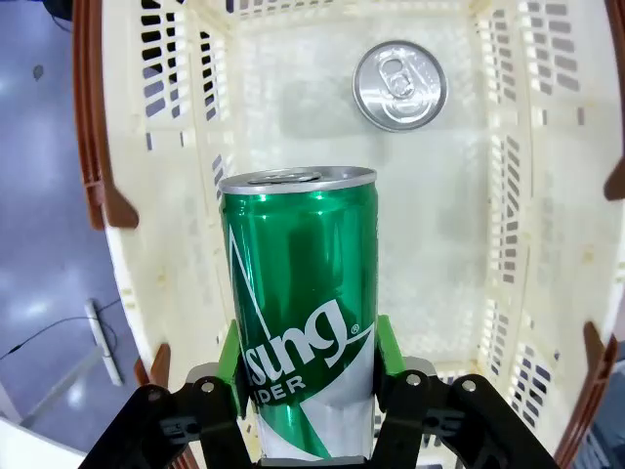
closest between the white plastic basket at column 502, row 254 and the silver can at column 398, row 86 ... The silver can
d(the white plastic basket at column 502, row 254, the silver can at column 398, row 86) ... 0.185 metres
